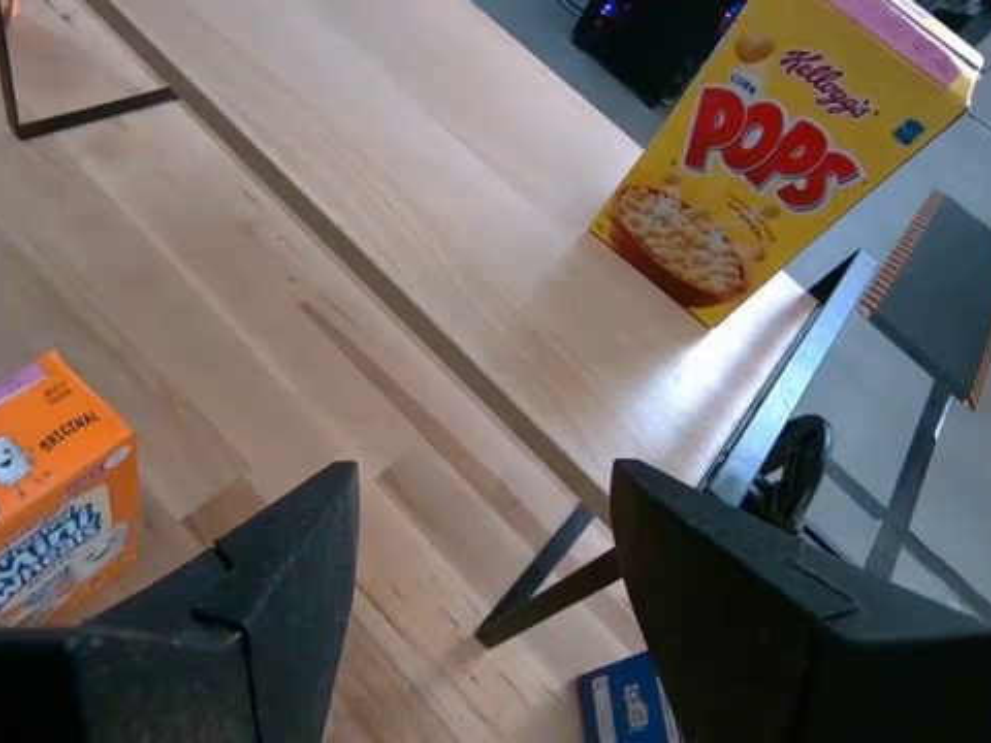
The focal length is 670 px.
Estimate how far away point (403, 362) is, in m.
0.418
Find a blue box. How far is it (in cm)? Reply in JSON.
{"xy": [620, 694], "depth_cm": 30.6}
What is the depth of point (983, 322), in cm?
256.9
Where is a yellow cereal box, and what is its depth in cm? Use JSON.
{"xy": [837, 79], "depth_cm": 21.8}
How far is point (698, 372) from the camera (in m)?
0.278
